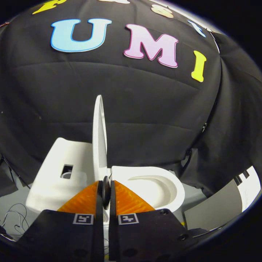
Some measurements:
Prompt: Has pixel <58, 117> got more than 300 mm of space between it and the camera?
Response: yes

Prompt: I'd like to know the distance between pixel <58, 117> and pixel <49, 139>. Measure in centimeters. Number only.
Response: 19.7

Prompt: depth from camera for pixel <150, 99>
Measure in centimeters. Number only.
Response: 72.3

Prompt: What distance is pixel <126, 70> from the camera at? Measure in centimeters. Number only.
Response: 58.3

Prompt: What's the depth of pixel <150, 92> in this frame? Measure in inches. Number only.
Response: 27.5

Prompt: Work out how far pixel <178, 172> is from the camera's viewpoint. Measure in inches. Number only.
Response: 50.1

